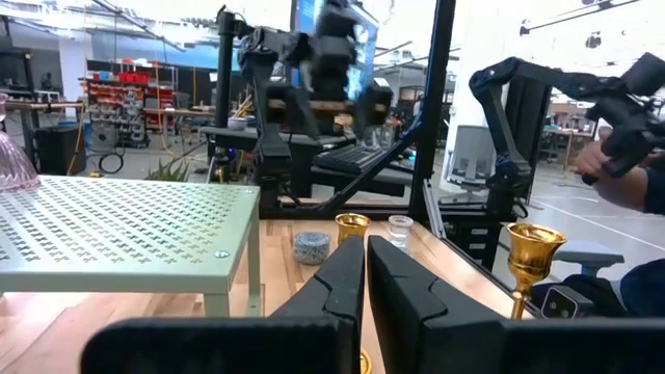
How far away is the brass candlestick located at (354,222) from the hand's fingertips in centimeters?
18.7 cm

